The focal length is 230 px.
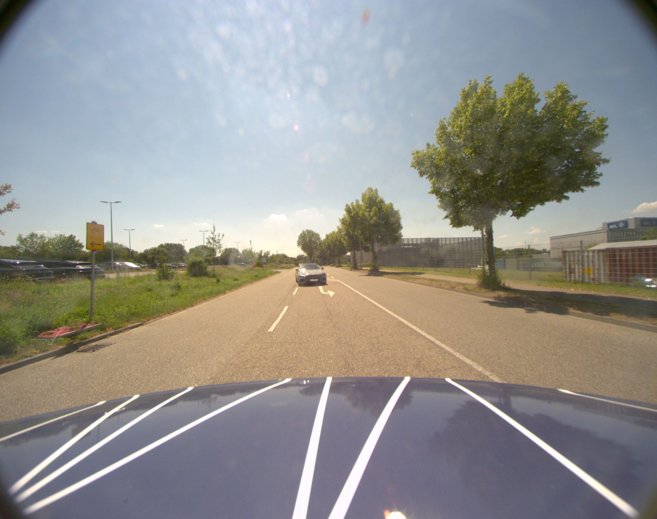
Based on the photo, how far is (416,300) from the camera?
29.3ft

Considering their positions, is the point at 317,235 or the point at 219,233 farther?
the point at 317,235

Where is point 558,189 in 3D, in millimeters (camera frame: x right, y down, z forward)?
(6498, -2070, 6556)

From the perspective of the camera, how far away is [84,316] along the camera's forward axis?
603cm

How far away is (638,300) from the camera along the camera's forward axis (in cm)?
748

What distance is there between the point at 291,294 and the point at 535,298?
32.4 ft

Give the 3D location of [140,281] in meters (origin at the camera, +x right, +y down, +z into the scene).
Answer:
(-11.11, 1.11, 13.53)

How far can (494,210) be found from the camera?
32.0 ft

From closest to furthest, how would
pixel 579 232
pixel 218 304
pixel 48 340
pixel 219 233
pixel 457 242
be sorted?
pixel 48 340
pixel 218 304
pixel 219 233
pixel 457 242
pixel 579 232

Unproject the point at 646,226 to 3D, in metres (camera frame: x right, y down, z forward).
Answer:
(94.47, -10.46, 68.79)

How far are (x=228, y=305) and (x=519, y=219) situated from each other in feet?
40.6

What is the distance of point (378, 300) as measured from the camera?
913 centimetres

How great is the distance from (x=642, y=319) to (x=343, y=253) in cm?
4770

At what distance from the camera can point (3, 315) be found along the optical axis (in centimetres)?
510

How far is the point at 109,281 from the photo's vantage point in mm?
12610

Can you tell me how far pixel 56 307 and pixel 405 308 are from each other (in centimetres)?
1051

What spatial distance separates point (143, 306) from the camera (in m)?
8.26

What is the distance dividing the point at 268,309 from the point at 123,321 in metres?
4.04

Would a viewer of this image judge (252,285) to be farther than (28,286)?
Yes

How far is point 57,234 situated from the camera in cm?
5704

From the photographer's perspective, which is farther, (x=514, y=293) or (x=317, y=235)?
(x=317, y=235)

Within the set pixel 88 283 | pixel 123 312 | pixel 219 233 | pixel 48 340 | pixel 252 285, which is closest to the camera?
pixel 48 340

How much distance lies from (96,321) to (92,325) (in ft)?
0.91
